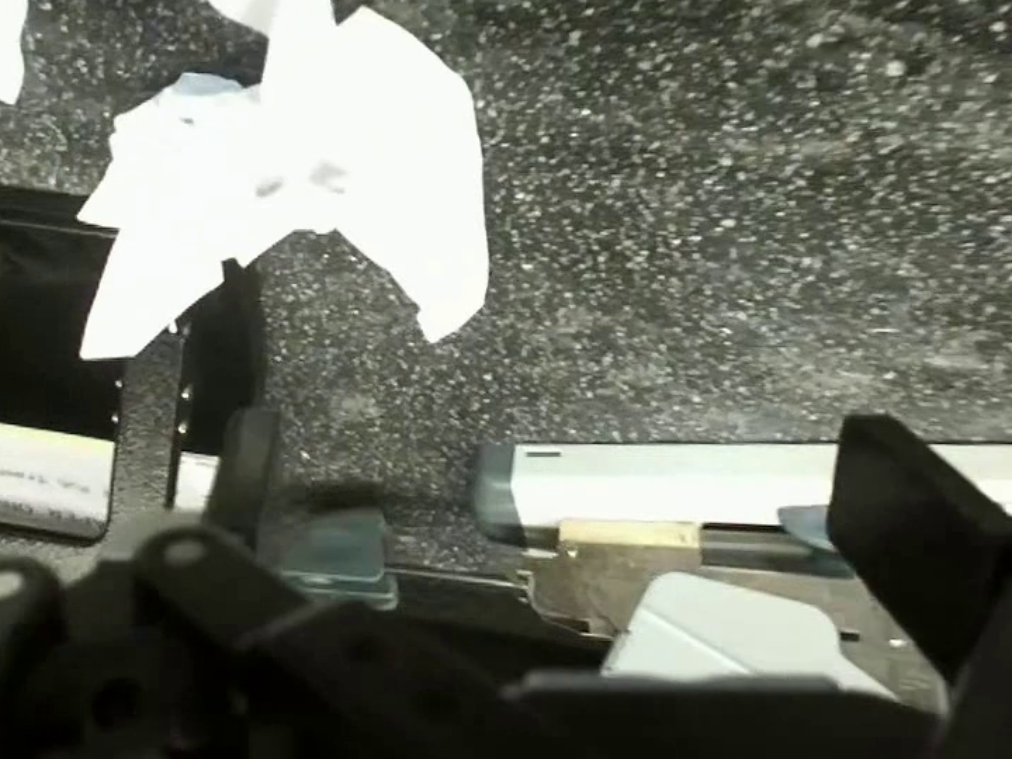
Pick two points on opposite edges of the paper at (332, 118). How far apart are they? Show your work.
True span ≈ 12.3 cm
Edge pixels: (117, 118), (474, 118)
Span in pixels = 474 − 117 = 357 px
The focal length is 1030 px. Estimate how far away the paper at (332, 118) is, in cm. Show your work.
Distance = focal length × true span ÷ span in pixels = 1030 × 12.3 ÷ 357 = 35.5 cm
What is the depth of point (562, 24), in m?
0.299
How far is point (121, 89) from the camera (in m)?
0.350
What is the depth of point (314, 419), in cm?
47.7
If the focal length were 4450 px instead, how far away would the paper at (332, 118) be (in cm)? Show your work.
Distance = focal length × true span ÷ span in pixels = 4450 × 12.3 ÷ 357 = 153.3 cm
